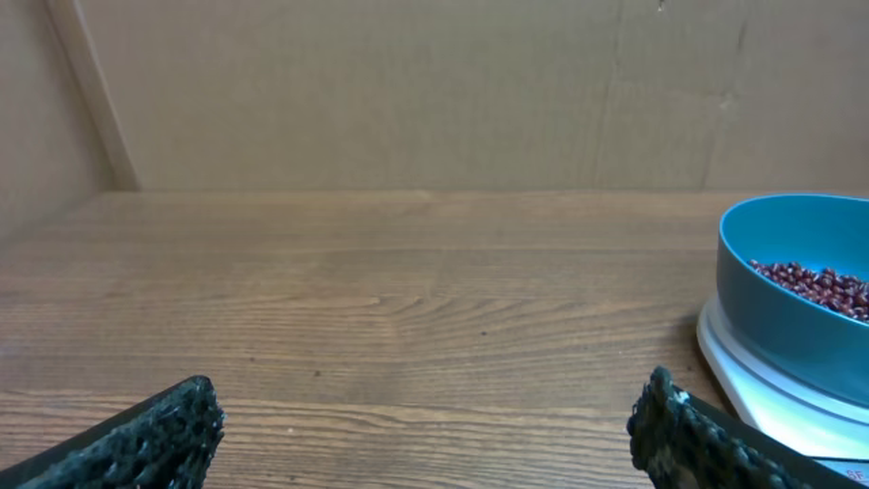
Input: Compute the lateral displacement of the scale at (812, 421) from the center of the fingertips.
Options: left 8.5 inches | right 8.5 inches
Output: right 8.5 inches
Input: Determine whether the blue bowl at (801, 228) is within 8 inches of the end-effector fingertips.
Options: No | Yes
Output: No
Input: Determine the axial distance between the fingertips and the scale.
Options: 4.3 inches | 8.3 inches
Output: 4.3 inches
